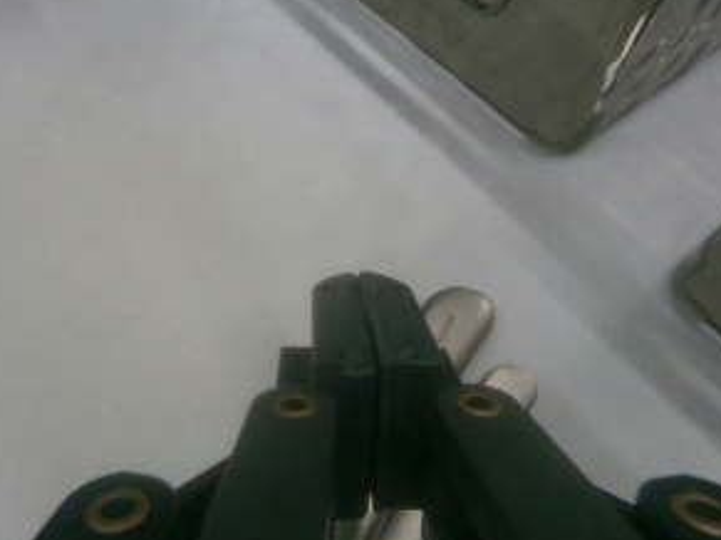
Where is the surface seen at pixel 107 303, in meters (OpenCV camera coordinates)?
(-0.074, 0.010, 0.150)

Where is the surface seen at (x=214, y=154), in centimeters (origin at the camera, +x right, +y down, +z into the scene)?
(-4.9, -3.8, 17.5)

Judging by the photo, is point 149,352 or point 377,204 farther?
point 377,204

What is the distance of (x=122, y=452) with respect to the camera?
0.431ft

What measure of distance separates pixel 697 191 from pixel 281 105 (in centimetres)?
13.2

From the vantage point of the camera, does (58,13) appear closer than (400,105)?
No

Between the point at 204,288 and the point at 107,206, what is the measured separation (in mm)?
46

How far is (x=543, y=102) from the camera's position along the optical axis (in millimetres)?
162

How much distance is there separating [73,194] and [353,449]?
5.61 inches

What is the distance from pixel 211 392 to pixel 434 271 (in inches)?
2.77

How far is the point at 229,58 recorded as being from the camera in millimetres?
196

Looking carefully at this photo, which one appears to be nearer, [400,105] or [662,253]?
[662,253]

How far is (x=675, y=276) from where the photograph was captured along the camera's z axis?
0.156m

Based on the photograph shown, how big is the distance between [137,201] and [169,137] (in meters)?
0.027

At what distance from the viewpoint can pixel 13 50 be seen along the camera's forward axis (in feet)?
0.654

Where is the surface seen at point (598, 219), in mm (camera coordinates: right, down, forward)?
(69, -15, 165)

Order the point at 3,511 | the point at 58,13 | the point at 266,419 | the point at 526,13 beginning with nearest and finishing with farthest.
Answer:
the point at 266,419 < the point at 3,511 < the point at 526,13 < the point at 58,13

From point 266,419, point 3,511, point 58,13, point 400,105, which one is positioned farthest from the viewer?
point 58,13

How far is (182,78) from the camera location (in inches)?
7.55

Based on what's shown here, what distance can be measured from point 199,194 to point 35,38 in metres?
0.109

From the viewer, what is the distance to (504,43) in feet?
0.526

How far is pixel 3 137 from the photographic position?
179mm

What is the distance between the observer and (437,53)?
188mm
